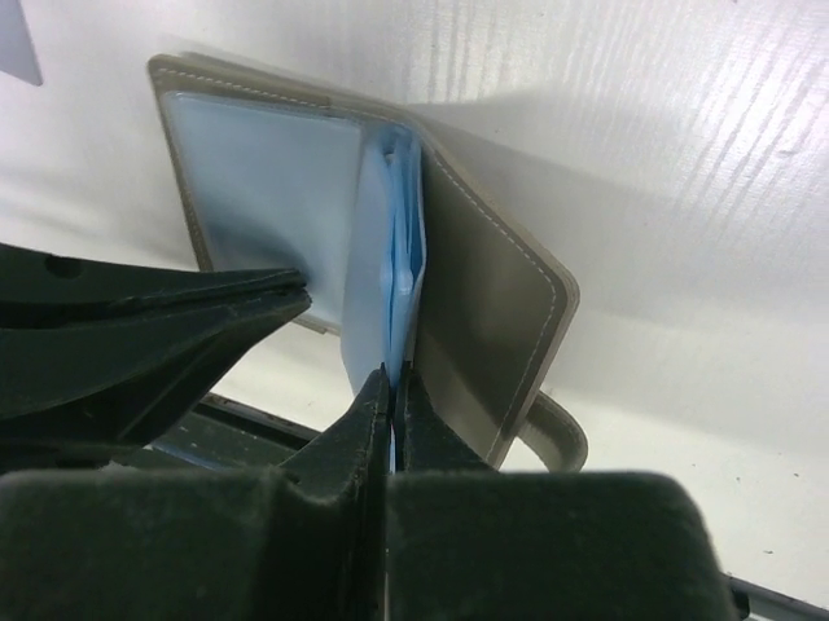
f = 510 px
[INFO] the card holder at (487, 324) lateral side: right
